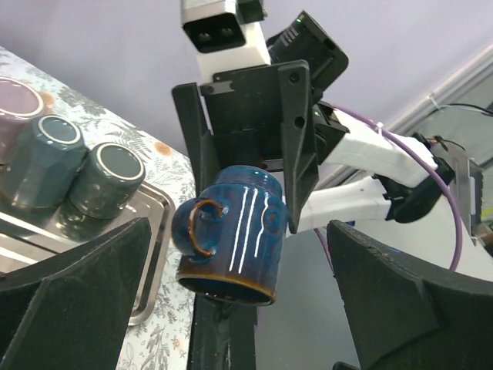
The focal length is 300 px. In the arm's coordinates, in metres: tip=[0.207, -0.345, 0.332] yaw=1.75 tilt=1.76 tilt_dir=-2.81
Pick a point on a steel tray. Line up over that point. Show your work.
Steel tray: pixel (33, 234)
Where the gripper would land: (207, 253)
Error right in the picture ≈ -0.107 m
Error up in the picture ≈ 0.164 m
Picture right, in the arm's axes = (cos(yaw), sin(yaw)) = (cos(1.75), sin(1.75)) = (-0.178, 0.984)
Picture up, in the arm's axes = (-sin(yaw), cos(yaw)) = (-0.984, -0.178)
Move = error right × picture right + error up × picture up = -0.107 × (-0.178, 0.984) + 0.164 × (-0.984, -0.178) = (-0.142, -0.134) m
New position = tip + move = (0.207, -0.345) + (-0.142, -0.134) = (0.065, -0.479) m
Length of the move = √((-0.142)² + (-0.134)²) = 0.195 m
Lined up before the move (within 0.02 m)? 0.195 ≥ 0.02, so no
